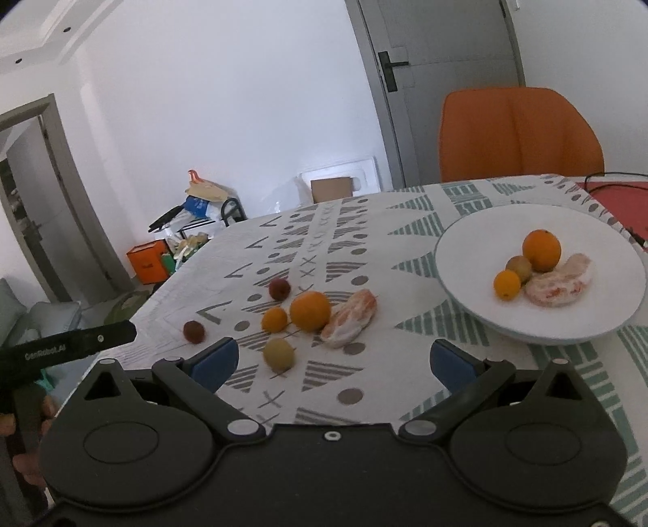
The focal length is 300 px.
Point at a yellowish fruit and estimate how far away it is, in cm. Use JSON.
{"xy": [278, 355], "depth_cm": 24.0}
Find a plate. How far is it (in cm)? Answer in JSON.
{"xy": [466, 243], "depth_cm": 27.9}
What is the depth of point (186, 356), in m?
0.28
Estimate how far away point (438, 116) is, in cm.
143.5
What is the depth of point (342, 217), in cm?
47.6
